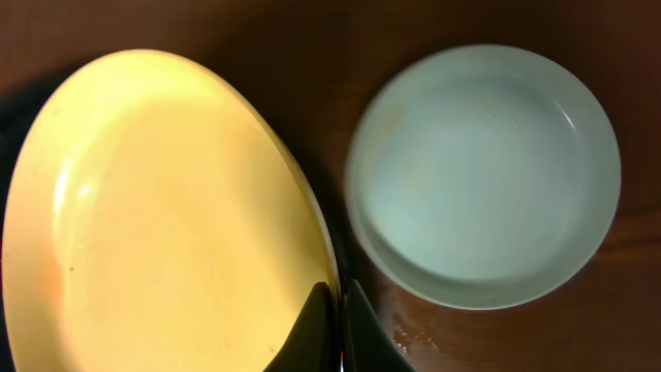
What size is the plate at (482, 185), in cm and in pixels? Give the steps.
Actual size ≈ 20.1 cm
Edges: (350, 150), (616, 204)
Size in pixels = sqrt((616 - 350)^2 + (204 - 150)^2) = 271 px
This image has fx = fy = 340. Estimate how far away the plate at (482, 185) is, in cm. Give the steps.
Distance from the camera = focal length * actual size / size in pixels = 340 * 20.1 / 271 = 25.2 cm
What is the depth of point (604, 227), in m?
0.247
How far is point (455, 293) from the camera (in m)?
0.246
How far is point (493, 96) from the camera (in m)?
0.243
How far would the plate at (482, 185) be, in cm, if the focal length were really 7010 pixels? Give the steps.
Distance from the camera = focal length * actual size / size in pixels = 7010 * 20.1 / 271 = 519.9 cm
